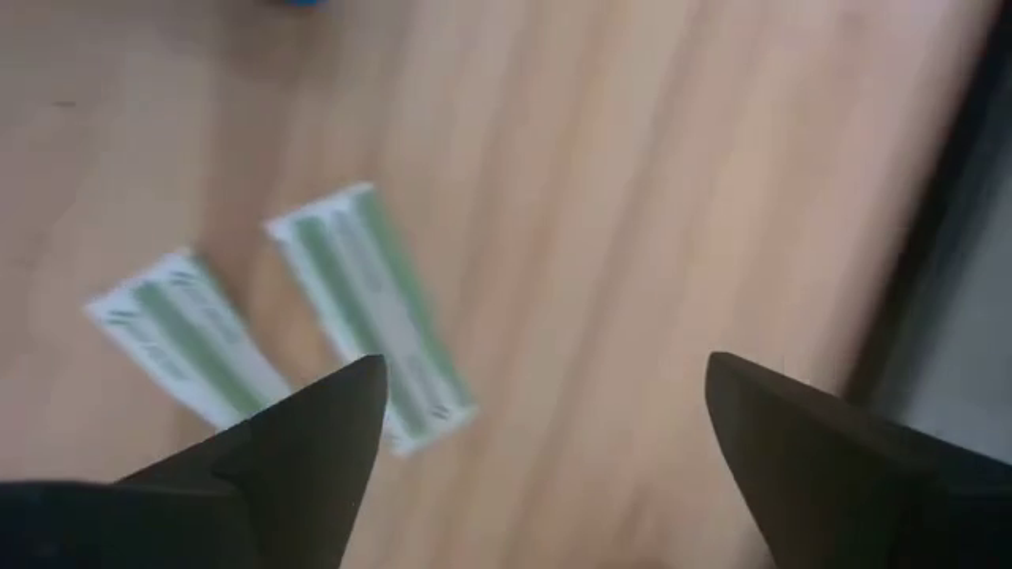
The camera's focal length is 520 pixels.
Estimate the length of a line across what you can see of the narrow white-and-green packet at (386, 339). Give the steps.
Physical size ≈ 9.3 cm
Edges: (317, 201), (436, 439)
Size in pixels = √((436 − 317)² + (439 − 201)²) = 266 px
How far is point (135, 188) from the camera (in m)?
0.146
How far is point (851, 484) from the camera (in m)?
0.069
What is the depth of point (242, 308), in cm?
16.1
